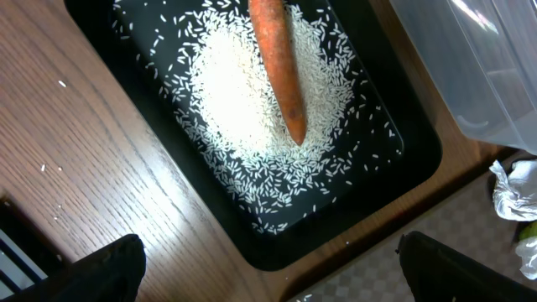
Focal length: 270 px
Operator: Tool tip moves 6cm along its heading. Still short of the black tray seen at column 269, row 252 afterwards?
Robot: Yes
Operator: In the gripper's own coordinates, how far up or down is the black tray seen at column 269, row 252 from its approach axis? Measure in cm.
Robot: down by 12.1
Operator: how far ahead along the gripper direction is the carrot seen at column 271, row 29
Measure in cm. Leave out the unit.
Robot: 15.6
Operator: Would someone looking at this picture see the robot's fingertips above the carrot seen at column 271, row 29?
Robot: No
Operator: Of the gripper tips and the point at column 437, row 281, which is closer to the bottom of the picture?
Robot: The point at column 437, row 281
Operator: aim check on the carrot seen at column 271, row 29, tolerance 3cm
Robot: No
